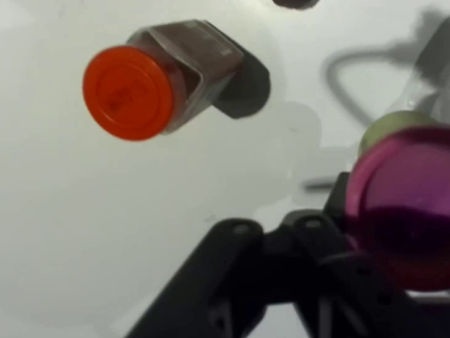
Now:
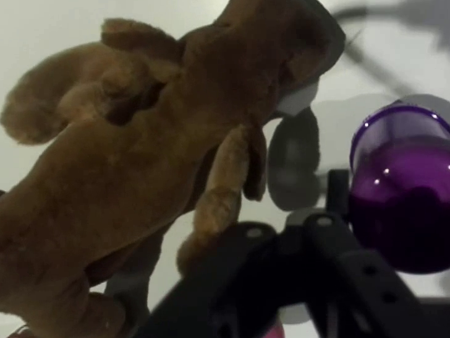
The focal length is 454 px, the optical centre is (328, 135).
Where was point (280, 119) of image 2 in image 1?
out of view
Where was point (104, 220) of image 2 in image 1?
out of view
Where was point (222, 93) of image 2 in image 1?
out of view
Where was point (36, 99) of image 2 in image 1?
out of view
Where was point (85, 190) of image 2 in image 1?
out of view
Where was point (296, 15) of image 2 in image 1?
out of view
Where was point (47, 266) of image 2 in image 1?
out of view
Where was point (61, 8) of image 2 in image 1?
out of view
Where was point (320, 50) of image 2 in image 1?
out of view
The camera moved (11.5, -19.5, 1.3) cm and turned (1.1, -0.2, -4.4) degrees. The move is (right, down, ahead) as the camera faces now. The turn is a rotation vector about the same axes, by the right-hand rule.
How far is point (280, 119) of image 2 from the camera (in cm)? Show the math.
In image 1: out of view, so can't triangulate
Depth by eye ≈ 23.1 cm
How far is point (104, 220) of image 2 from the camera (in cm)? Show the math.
In image 1: out of view, so can't triangulate
Depth by eye ≈ 18.9 cm
